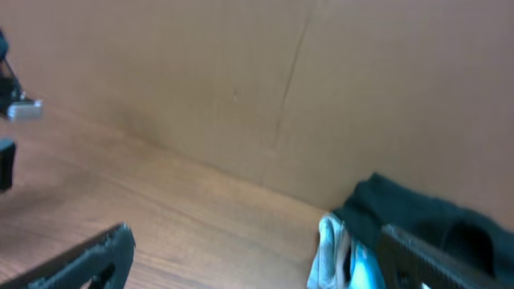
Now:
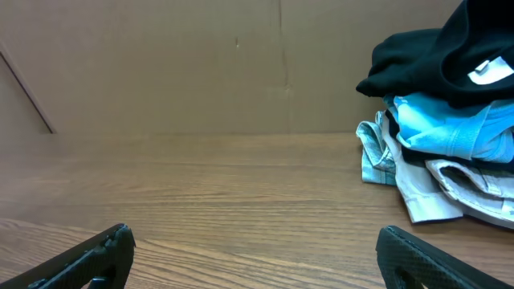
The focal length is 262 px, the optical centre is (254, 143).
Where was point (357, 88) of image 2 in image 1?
[330, 210]
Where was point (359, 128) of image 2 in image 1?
[323, 221]
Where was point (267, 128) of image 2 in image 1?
[241, 173]
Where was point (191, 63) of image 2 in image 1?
[181, 91]
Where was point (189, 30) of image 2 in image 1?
[186, 62]
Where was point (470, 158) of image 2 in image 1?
out of view
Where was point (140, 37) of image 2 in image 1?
[131, 45]
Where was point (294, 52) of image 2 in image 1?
[288, 126]
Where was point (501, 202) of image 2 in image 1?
out of view
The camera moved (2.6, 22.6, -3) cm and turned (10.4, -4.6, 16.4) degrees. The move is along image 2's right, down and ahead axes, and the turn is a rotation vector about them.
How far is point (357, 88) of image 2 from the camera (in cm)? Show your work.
Same point in image 1: (330, 210)
Lens distortion: small
With the camera's turn undone = (330, 210) rotated by (-10.4, 4.6, -16.4) degrees = (383, 236)
Parallax in y = 236 - 88 = 148 px
Pixels from centre = 236 - 143 = 93 px
Depth = (focal length * move down - pixels from centre * move ahead) / parallax = (262 * 22.6 - 93 * (-3)) / 148 = (5921.2 - (-279)) / 148 = 6200.2 / 148 = 41.9 cm
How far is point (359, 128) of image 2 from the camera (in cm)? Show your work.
Same point in image 1: (323, 221)
Lens distortion: small
With the camera's turn undone = (323, 221) rotated by (-10.4, 4.6, -16.4) degrees = (380, 250)
Parallax in y = 250 - 128 = 122 px
Pixels from centre = 250 - 143 = 107 px
Depth = (focal length * move down - pixels from centre * move ahead) / parallax = (262 * 22.6 - 107 * (-3)) / 122 = (5921.2 - (-321)) / 122 = 6242.2 / 122 = 51.2 cm
